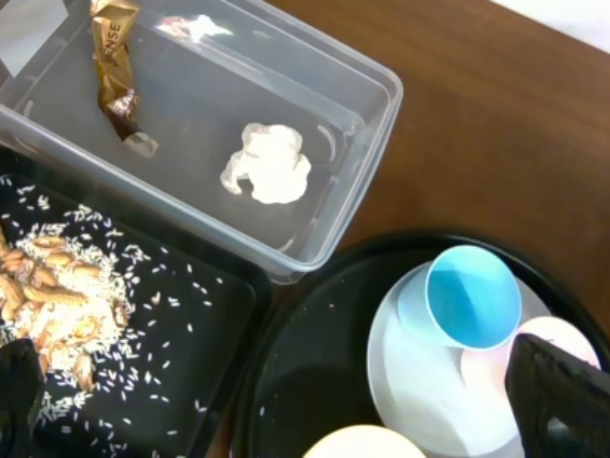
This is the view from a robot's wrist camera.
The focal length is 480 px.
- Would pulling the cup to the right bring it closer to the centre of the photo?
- no
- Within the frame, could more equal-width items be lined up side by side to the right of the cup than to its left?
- no
